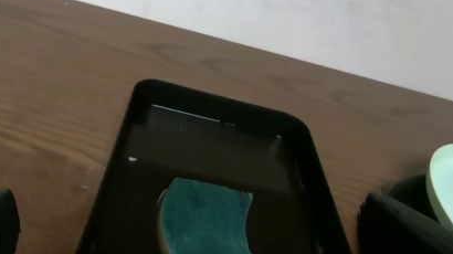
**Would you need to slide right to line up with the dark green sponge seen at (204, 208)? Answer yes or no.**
yes

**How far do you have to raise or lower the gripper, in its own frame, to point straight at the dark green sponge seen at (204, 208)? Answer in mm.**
135 mm down

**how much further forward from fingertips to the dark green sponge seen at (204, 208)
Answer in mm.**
around 135 mm

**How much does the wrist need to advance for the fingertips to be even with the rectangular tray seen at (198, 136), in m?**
around 0.242 m

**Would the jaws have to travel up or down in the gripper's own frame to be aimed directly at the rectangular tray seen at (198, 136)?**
down

